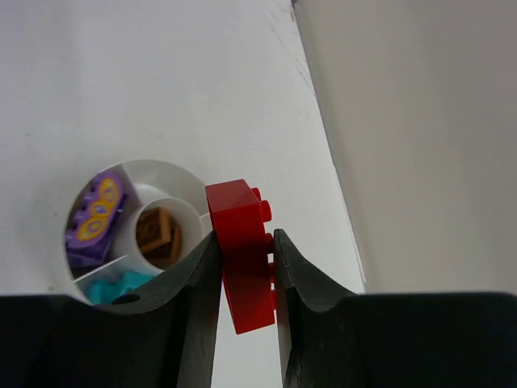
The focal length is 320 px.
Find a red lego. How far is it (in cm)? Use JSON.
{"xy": [241, 242], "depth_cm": 13.1}
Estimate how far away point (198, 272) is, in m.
0.094
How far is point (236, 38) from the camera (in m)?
0.552
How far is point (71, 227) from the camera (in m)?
0.234
